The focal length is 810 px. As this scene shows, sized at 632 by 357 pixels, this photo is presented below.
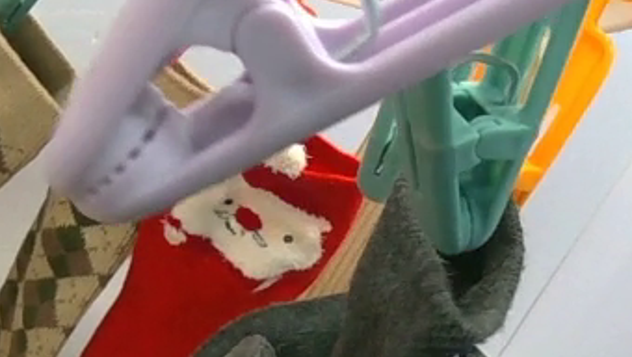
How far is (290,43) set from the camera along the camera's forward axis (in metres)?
0.104

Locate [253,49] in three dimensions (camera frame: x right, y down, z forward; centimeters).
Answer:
(-0.8, -1.6, 10.5)

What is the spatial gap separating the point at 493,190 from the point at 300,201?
0.185 m

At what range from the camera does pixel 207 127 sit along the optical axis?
4.27 inches

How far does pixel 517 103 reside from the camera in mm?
136

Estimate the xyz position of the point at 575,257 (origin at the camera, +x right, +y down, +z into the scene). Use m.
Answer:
(0.298, 0.090, 0.899)

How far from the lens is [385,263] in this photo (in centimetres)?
14.3

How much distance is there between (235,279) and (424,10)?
24.0 centimetres

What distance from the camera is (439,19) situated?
4.22 inches

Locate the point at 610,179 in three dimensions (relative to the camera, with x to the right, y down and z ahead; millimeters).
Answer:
(325, 1, 868)

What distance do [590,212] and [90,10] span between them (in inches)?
23.04

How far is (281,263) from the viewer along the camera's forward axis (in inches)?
12.69

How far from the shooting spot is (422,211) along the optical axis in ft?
0.452

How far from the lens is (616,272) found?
2.795 feet

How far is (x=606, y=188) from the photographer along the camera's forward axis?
87.3 centimetres
